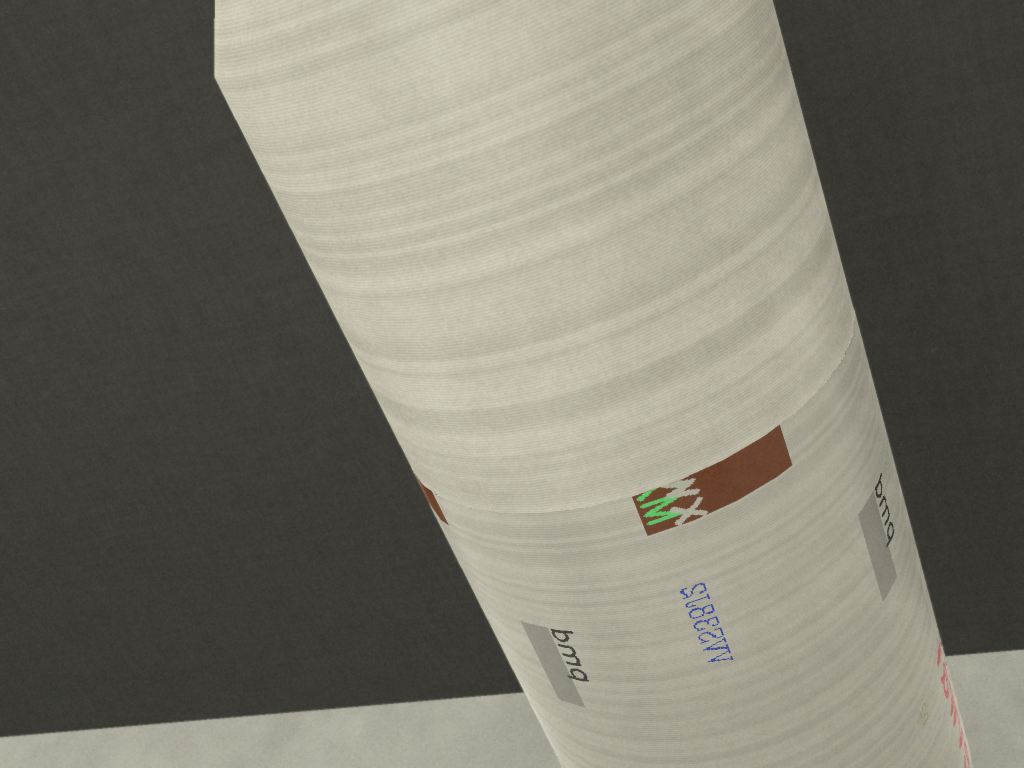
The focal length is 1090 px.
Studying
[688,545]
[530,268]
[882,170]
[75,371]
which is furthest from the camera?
[75,371]

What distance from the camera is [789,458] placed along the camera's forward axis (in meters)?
0.17

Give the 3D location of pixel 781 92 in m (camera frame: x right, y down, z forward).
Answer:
(0.041, -0.044, 0.165)

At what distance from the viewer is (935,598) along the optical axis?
48.3cm

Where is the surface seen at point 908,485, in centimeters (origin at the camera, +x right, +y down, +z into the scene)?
(16.5, 4.2, 45.5)

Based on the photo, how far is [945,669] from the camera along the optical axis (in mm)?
227

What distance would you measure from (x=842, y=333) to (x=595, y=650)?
6.9 centimetres

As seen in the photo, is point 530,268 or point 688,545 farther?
point 688,545

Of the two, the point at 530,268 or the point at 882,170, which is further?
the point at 882,170

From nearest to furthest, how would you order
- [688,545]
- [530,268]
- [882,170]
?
[530,268], [688,545], [882,170]

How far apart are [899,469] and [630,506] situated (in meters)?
0.32

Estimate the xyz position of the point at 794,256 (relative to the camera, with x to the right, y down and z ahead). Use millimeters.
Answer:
(44, -20, 168)

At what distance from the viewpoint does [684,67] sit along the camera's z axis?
0.484ft

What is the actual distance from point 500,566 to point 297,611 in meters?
0.43

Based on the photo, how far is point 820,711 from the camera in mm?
194

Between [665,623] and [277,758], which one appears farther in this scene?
[277,758]

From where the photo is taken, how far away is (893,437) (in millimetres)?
444

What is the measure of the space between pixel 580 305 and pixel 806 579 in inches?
2.58

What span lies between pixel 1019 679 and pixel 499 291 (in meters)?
0.23

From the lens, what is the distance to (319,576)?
572 mm

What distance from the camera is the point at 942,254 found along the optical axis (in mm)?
398

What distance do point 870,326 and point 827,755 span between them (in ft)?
0.83

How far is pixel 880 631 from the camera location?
7.77 inches
